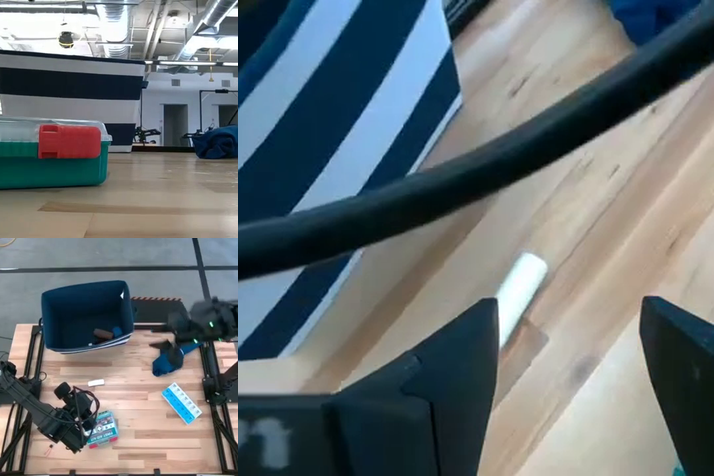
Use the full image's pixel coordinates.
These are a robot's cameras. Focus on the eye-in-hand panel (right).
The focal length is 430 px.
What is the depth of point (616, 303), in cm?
34.9
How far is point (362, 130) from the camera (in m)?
0.337
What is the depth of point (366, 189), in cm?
38.5
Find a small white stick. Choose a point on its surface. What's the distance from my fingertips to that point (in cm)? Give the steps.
Where the fingertips would meet: at (574, 316), depth ≈ 11.0 cm
Small white stick: at (521, 286), depth ≈ 36.5 cm
Forward = object depth - fingertip depth = 36.5 - 11.0 = 25.5 cm
Right of the fingertips ≈ -2.1 cm
Down from the fingertips ≈ 1.9 cm
Distance = √(forward² + right² + down²) = √(25.5² + (-2.1)² + 1.9²) = 25.7 cm
